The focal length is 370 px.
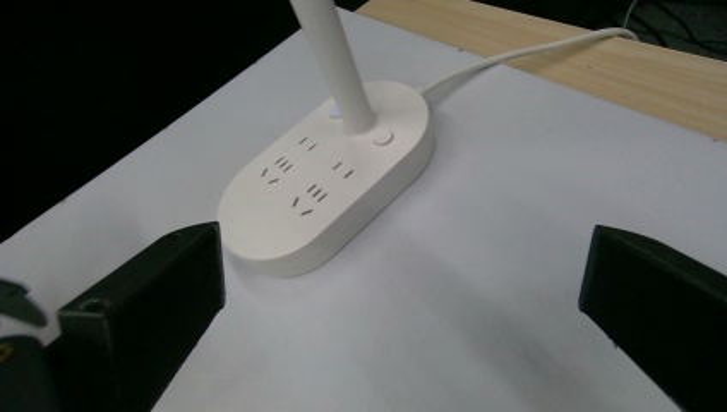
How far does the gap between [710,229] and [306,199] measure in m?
0.230

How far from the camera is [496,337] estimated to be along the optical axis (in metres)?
0.198

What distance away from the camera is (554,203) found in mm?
230

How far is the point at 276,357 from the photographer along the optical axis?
228 millimetres

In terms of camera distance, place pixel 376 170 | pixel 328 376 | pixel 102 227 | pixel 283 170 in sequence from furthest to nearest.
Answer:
1. pixel 102 227
2. pixel 283 170
3. pixel 376 170
4. pixel 328 376

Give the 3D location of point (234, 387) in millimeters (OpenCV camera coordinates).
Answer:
(-78, 110, 225)

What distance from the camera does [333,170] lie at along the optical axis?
0.852 feet

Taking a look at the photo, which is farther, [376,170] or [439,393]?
[376,170]

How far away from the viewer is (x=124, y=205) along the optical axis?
35.9cm

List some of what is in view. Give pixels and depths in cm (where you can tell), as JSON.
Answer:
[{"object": "round button", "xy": [383, 136], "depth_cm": 26.1}, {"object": "white cord", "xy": [515, 55]}]

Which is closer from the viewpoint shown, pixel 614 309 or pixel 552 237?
pixel 614 309

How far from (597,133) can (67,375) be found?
29.0 cm

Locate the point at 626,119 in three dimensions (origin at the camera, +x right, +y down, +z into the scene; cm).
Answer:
(17.8, -5.9, 24.8)

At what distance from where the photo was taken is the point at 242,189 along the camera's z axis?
0.277 metres

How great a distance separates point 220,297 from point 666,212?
0.778ft

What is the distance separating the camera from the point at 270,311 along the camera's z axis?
0.248 meters

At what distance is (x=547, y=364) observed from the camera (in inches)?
7.23

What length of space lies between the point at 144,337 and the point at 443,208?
21.0 centimetres
